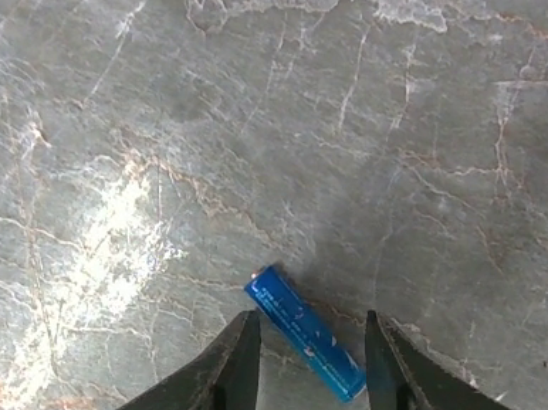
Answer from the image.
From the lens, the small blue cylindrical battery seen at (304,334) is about 14.9 centimeters away.
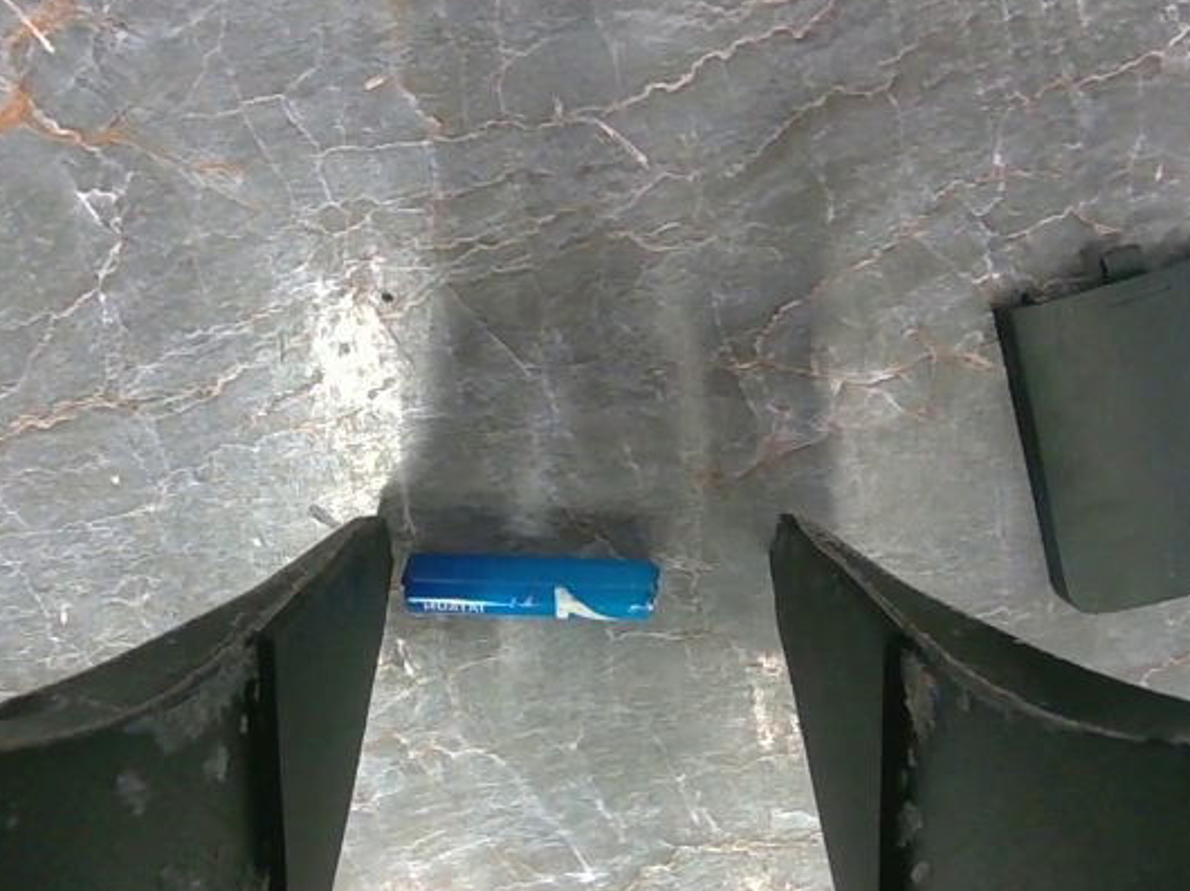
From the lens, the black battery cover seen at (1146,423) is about 14.3 centimeters away.
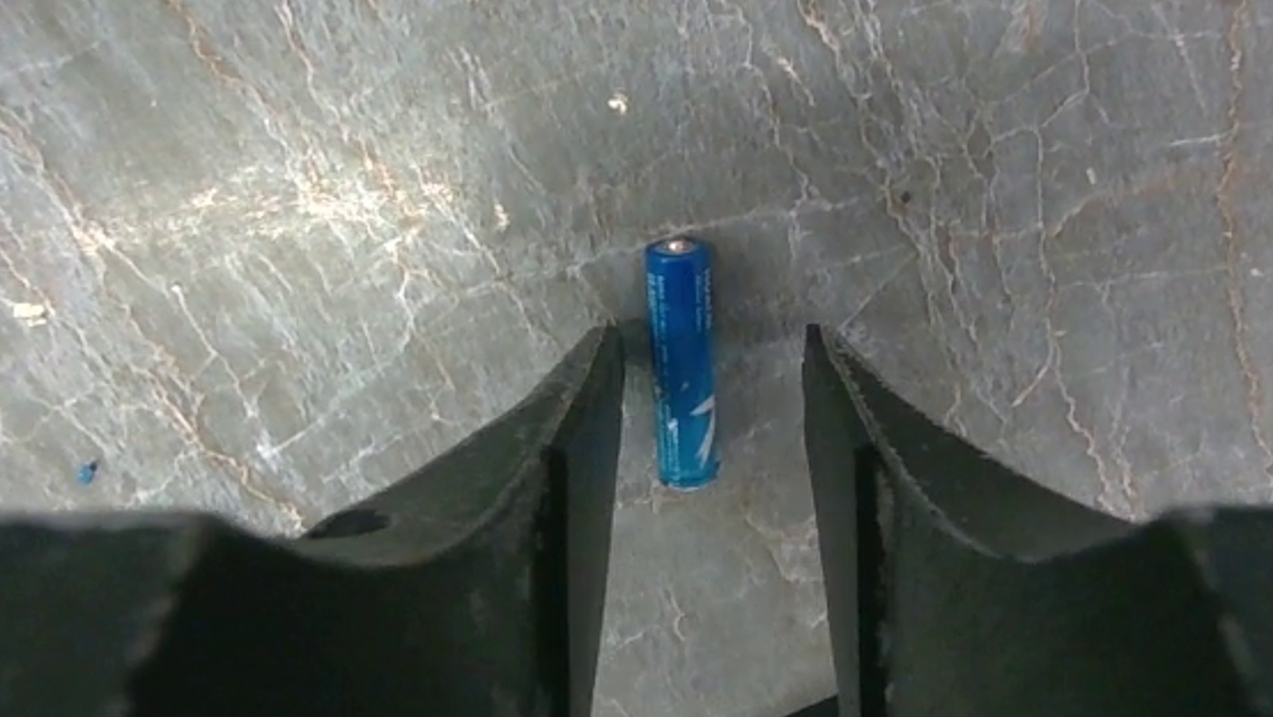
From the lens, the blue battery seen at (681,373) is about 14.7 centimeters away.
